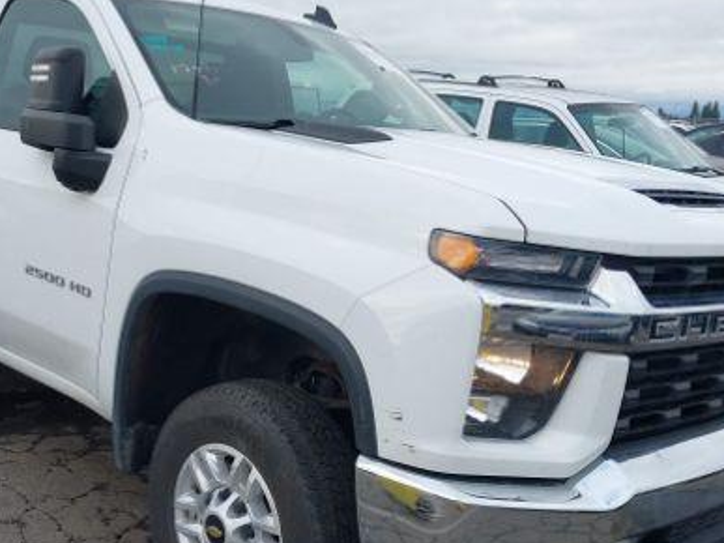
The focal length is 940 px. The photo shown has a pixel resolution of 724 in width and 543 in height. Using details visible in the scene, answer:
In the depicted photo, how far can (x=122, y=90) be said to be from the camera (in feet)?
10.5

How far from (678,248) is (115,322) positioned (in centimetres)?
173

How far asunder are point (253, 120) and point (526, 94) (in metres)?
4.67

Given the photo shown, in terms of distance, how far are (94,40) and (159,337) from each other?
3.90ft

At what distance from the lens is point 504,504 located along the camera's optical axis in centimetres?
223

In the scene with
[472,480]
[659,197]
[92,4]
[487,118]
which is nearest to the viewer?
[472,480]

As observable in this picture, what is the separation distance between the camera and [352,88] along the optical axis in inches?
153

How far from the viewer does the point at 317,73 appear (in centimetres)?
381

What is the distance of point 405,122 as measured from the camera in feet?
12.6

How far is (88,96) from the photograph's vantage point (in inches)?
131

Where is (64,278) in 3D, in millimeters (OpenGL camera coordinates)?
(-1048, -22, -3258)

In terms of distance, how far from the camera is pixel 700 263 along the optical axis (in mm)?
2523

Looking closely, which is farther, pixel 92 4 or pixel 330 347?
pixel 92 4

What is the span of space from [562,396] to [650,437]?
0.45 m

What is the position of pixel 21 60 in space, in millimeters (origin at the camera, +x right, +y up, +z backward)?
(-1399, 867, -3822)

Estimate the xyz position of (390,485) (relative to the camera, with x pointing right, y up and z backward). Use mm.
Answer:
(68, -523, -2299)

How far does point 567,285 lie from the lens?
2.32 m

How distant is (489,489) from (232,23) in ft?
7.38

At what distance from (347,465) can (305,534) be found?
22 centimetres

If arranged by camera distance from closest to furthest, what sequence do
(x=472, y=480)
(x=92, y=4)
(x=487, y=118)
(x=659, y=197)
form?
(x=472, y=480) < (x=659, y=197) < (x=92, y=4) < (x=487, y=118)

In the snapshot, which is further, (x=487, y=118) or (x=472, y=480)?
(x=487, y=118)

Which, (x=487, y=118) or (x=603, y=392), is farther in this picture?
(x=487, y=118)

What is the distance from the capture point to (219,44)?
11.6ft
